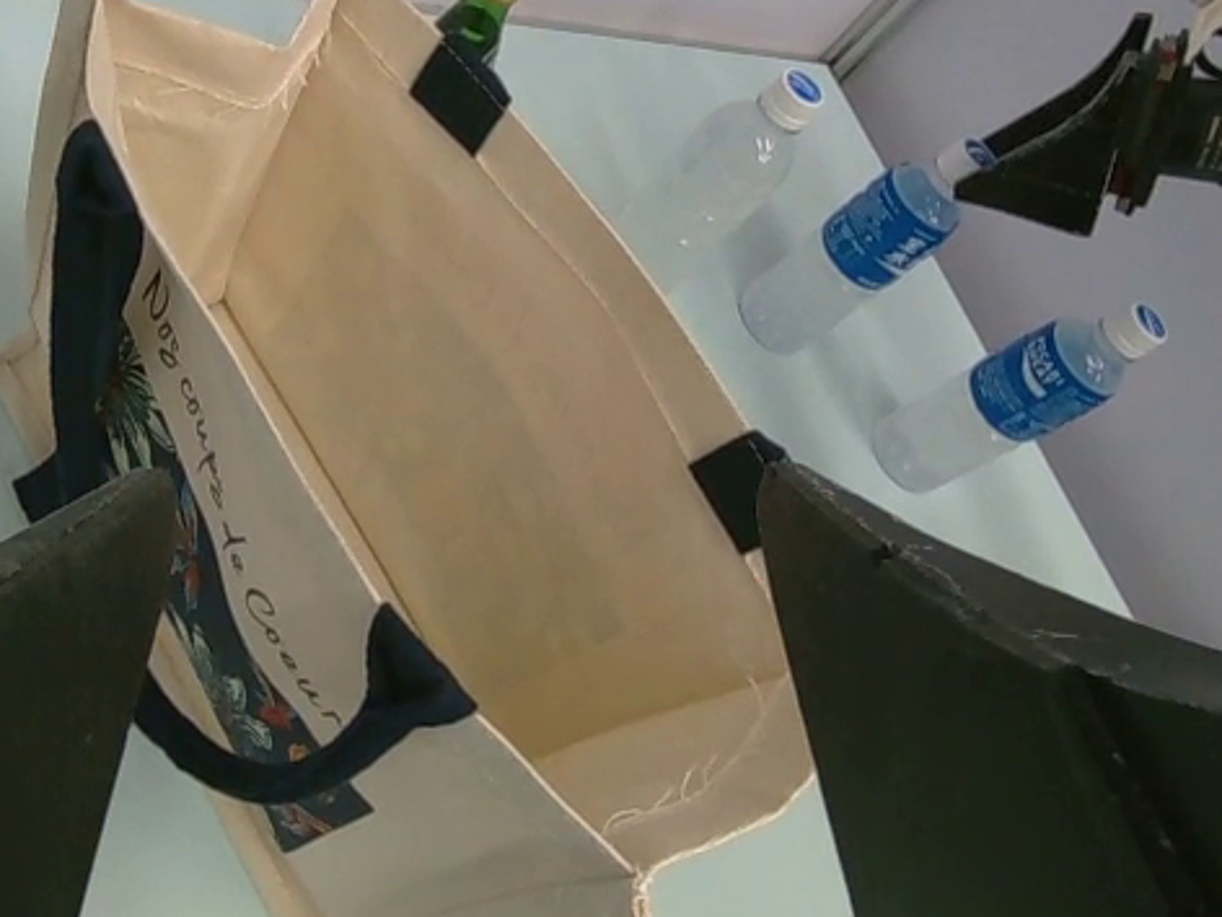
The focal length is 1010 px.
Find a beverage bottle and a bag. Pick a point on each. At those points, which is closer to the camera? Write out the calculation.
Beverage bottle: at (1062, 369), depth ≈ 65.8 cm
Bag: at (498, 690), depth ≈ 50.0 cm
Compare the depths: 50.0 < 65.8
Closer to the camera: bag
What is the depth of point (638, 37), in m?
0.96
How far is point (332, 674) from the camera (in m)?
0.30
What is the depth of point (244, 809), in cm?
46.4
